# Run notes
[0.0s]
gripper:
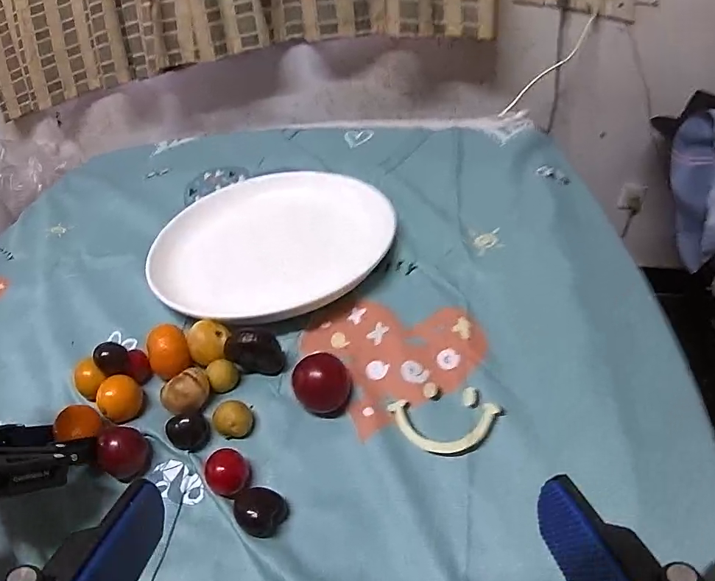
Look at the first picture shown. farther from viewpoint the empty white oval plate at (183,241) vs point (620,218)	point (620,218)
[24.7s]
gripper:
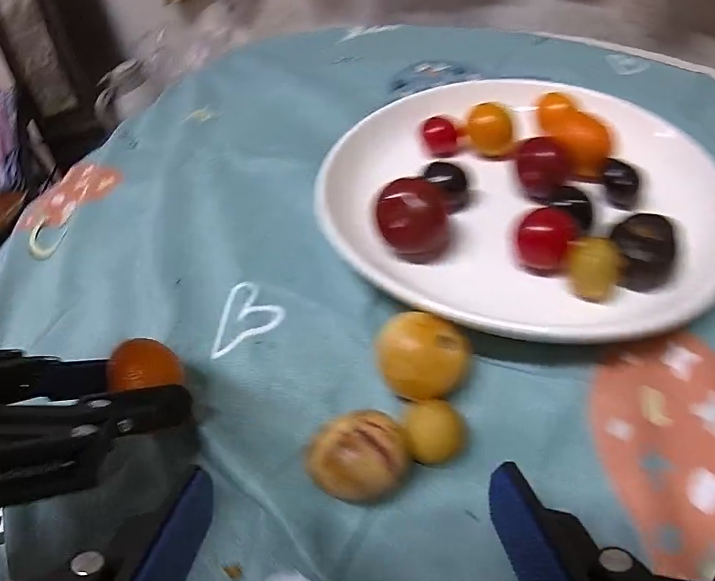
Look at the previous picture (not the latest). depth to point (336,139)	693mm
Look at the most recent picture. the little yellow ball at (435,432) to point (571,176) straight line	174mm
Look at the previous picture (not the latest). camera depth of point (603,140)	1140mm
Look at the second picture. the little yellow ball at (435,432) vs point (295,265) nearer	the little yellow ball at (435,432)
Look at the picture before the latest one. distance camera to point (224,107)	1188mm
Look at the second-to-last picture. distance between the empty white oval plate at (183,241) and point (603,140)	1187mm
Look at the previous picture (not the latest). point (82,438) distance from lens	274mm
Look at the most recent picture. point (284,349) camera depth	230mm
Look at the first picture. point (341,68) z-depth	1111mm
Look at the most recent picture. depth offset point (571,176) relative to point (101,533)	66mm
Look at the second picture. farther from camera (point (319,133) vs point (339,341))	point (319,133)
